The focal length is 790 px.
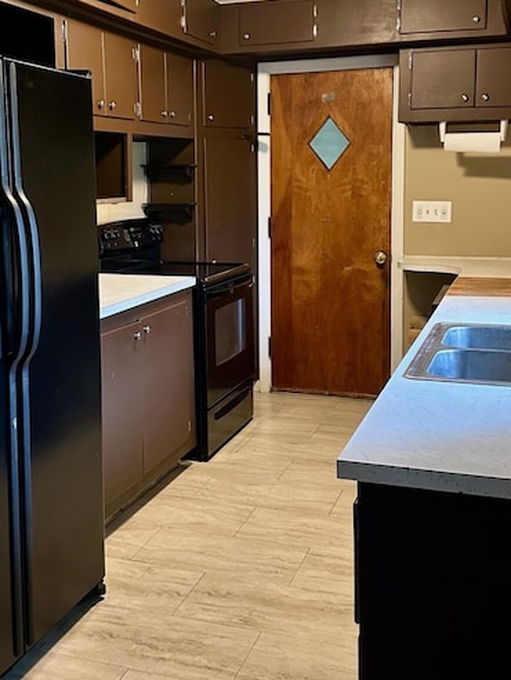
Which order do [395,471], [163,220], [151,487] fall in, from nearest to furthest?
[395,471] < [151,487] < [163,220]

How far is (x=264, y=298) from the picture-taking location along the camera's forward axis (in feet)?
17.4

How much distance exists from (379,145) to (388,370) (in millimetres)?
1413

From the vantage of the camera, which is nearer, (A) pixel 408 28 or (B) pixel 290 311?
(A) pixel 408 28

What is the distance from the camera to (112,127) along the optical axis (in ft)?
11.5

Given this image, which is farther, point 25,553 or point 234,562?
point 234,562

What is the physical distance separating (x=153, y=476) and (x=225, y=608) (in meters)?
0.93

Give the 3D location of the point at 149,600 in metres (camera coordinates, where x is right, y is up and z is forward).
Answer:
(-0.36, -0.86, 2.76)

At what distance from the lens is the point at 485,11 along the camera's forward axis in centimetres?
410

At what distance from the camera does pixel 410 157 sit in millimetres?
4813

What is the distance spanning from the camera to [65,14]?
3107 millimetres

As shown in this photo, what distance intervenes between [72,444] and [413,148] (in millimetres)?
3132

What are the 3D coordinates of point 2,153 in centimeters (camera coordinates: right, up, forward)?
(-67, 49, 204)

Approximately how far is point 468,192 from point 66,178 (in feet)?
9.95

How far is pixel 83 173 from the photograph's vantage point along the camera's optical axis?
2460mm

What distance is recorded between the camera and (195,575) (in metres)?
2.92

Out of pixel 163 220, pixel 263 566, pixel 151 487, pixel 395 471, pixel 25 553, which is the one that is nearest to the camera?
pixel 395 471

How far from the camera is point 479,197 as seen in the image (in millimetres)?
4728

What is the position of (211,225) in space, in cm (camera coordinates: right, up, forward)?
(-26, 68, 464)

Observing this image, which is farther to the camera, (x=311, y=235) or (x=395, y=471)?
(x=311, y=235)

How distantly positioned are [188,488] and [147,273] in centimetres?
112

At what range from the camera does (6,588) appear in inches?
87.6

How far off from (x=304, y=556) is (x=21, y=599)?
1.13 metres
